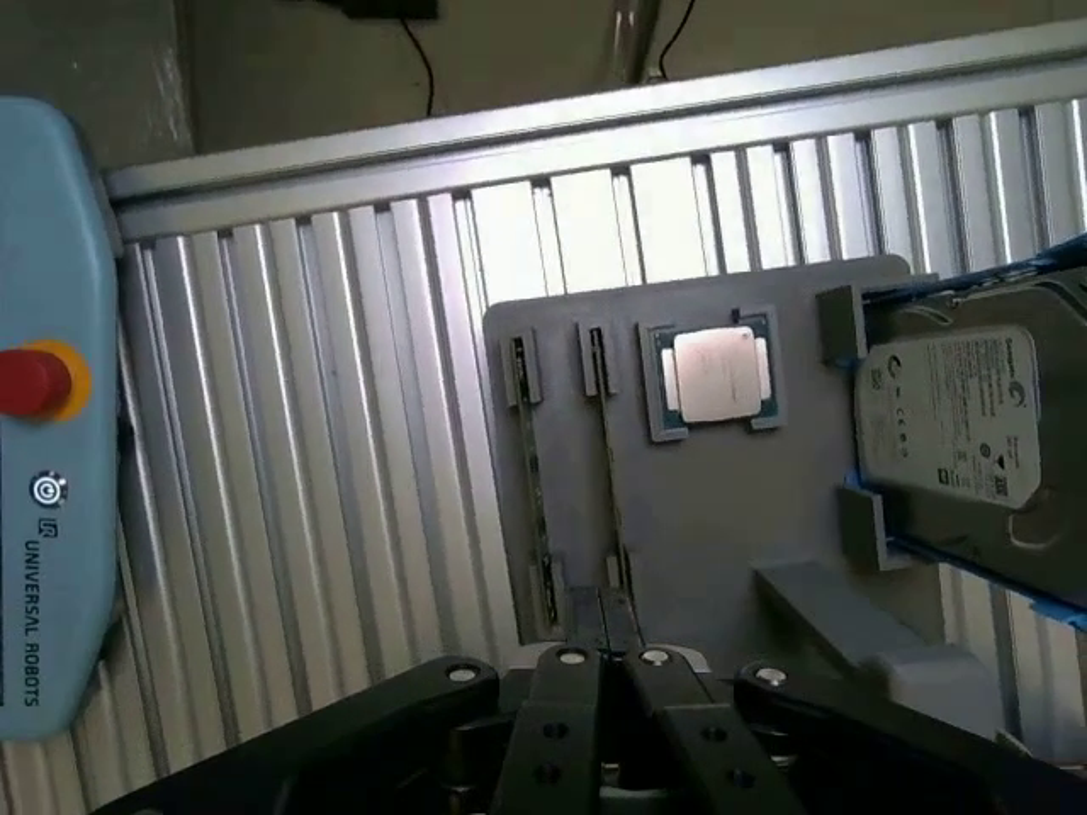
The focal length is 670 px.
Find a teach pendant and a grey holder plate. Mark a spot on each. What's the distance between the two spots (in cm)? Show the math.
Teach pendant: pixel (50, 425), depth ≈ 29.7 cm
Grey holder plate: pixel (712, 525), depth ≈ 32.5 cm
Offset in the image plane ≈ 30.8 cm
Depth offset = 32.5 - 29.7 = 2.8 cm
Straight-line distance = √(offset in the image plane² + depth offset²) = √(30.8² + 2.8²) = 30.9 cm
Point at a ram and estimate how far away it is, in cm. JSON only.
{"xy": [608, 457], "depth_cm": 32.2}
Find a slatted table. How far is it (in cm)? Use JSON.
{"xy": [306, 511], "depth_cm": 33.9}
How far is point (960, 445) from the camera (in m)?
0.239
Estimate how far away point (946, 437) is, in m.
0.246
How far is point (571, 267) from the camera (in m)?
0.330
